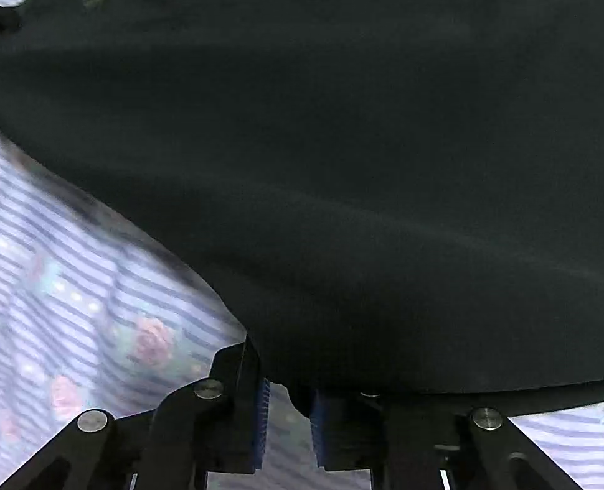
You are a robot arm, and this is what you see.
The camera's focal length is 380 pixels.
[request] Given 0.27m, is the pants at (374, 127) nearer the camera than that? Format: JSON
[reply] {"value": true}
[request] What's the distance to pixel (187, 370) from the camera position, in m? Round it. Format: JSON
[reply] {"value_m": 0.12}
